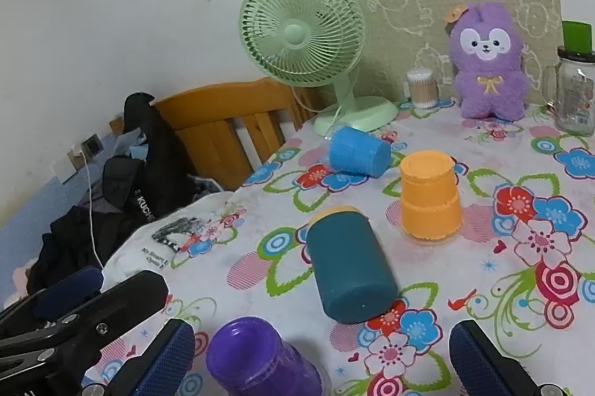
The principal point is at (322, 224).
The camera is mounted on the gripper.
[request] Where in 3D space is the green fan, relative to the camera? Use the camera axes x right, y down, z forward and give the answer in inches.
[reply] -1.3, -13.0, 17.0
